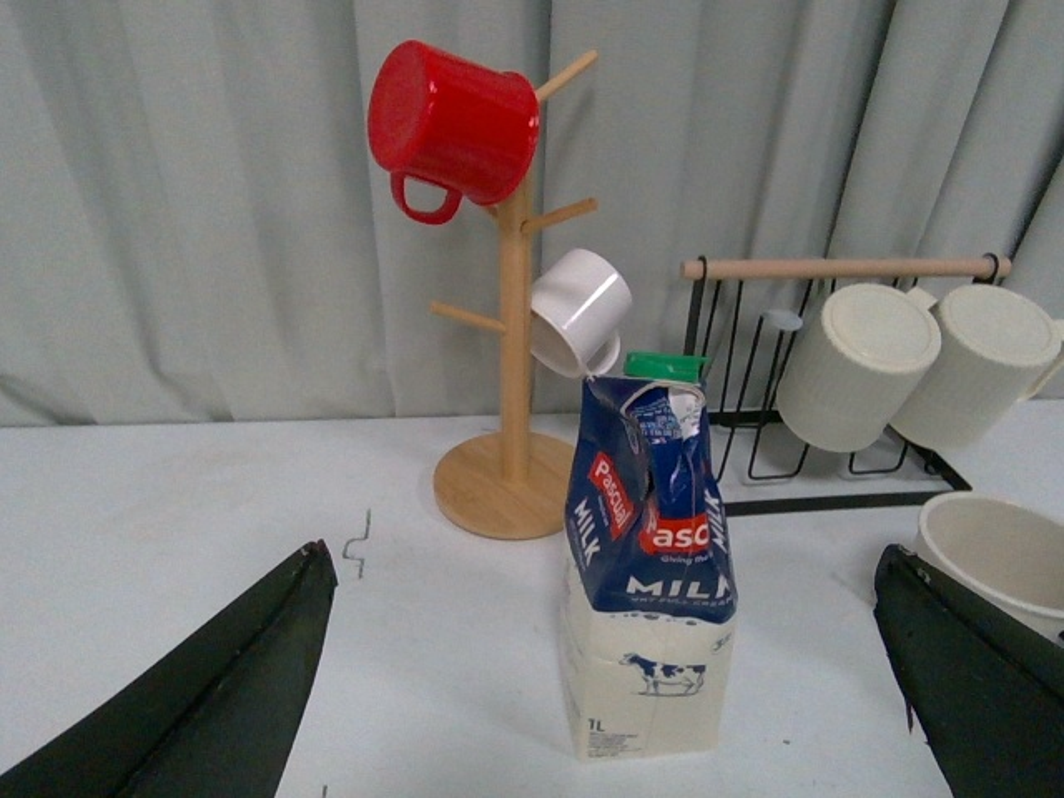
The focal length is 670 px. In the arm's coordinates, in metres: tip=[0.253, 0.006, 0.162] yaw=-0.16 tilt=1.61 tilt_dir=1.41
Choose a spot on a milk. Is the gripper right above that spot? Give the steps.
Milk: at (650, 622)
Where the gripper would land: below the image
Gap right in the image ≈ 0.048 m
Gap up in the image ≈ 0.126 m
Image right, in the arm's axes = (cos(yaw), sin(yaw)) = (cos(-0.16), sin(-0.16)) = (0.987, -0.159)
Image up, in the arm's axes = (-sin(yaw), cos(yaw)) = (0.159, 0.987)
Move = gap right × image right + gap up × image up = 0.048 × (0.987, -0.159) + 0.126 × (0.159, 0.987) = (0.067, 0.117) m
Goal = tip + move = (0.253, 0.006) + (0.067, 0.117) = (0.320, 0.123) m
Distance to move = √(0.067² + 0.117²) = 0.135 m
Lined up (within 0.02 m)? 0.135 ≥ 0.02, so no
